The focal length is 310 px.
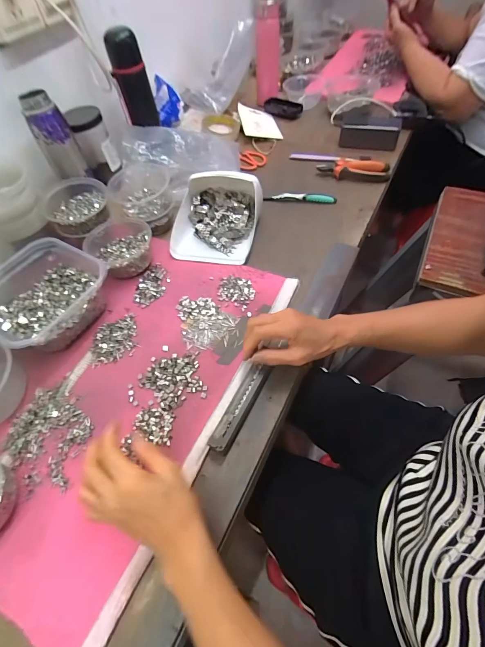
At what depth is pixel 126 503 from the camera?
0.290m

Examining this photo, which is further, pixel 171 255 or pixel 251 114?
pixel 251 114

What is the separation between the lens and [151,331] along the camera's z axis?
1.617 ft

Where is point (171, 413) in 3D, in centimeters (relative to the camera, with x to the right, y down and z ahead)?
(-9.4, 11.9, 41.6)

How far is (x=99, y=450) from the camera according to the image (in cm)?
32.3

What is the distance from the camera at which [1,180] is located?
52.3 cm

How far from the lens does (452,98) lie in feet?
2.618

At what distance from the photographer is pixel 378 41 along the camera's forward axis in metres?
1.096

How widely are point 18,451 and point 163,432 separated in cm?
18.8

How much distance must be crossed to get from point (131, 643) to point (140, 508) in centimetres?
13.9

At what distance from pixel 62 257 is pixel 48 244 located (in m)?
0.029

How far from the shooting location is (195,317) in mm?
498

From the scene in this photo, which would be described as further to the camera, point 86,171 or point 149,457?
point 86,171

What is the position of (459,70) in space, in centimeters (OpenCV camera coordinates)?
(54.6, -63.7, 79.2)

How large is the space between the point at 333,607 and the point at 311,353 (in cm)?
35.1

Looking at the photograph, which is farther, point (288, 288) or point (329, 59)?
point (329, 59)

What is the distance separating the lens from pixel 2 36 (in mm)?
517

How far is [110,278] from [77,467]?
30.3 cm

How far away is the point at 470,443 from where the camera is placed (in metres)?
0.284

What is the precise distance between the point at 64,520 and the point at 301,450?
0.726 metres

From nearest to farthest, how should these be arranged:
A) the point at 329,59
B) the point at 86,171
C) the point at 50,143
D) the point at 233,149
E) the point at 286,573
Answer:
the point at 286,573 → the point at 50,143 → the point at 86,171 → the point at 233,149 → the point at 329,59

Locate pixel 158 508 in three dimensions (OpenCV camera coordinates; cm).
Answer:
(-7.8, 17.2, 29.3)

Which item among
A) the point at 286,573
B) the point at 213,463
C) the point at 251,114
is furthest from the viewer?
the point at 251,114
